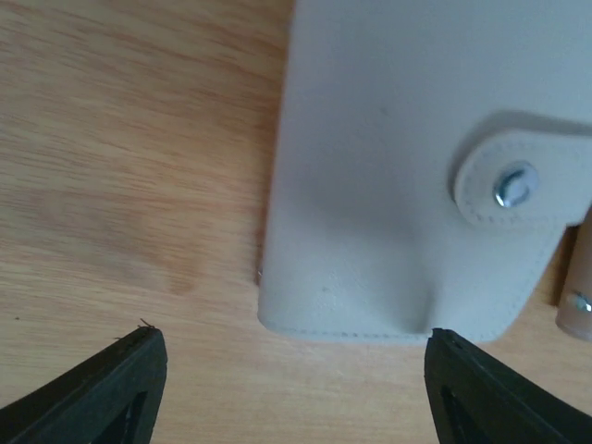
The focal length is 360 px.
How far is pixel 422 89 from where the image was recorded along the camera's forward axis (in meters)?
0.07

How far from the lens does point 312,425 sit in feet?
0.47

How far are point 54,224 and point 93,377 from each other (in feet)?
0.15

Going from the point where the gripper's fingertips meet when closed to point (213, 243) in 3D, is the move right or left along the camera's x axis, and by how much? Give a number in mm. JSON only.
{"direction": "left", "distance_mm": 23}

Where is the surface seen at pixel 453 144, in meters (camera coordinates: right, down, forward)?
(0.033, -0.015, 0.074)

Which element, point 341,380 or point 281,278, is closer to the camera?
point 281,278

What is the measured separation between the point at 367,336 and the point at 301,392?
0.05 meters

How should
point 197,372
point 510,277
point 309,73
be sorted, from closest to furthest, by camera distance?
point 309,73, point 510,277, point 197,372

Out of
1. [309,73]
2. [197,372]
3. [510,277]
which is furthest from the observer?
[197,372]

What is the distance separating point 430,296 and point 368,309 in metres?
0.02

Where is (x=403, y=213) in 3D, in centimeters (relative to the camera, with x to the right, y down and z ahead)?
(2.5, -0.1, 8.1)

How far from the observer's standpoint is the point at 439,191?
3.09 inches

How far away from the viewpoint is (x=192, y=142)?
3.44 inches

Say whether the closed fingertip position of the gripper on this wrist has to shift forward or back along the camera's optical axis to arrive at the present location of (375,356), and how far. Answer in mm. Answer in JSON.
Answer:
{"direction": "forward", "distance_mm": 34}

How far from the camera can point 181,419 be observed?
132mm

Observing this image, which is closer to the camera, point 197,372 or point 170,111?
point 170,111

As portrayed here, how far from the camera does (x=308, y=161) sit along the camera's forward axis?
7.6 centimetres

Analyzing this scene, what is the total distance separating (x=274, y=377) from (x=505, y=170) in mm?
98

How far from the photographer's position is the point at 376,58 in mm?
70

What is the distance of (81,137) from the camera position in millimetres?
84

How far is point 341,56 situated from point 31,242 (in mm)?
90

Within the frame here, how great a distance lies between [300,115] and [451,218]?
41 millimetres

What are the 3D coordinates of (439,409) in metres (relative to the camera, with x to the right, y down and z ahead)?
(0.037, 0.048, 0.091)

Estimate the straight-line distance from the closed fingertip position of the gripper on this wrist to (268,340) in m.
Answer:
0.03

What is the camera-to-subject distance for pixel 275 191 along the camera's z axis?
8.1 cm

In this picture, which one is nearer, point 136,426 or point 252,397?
point 136,426

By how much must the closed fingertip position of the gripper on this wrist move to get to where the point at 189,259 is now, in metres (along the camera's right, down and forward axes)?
(-0.030, -0.023, 0.007)
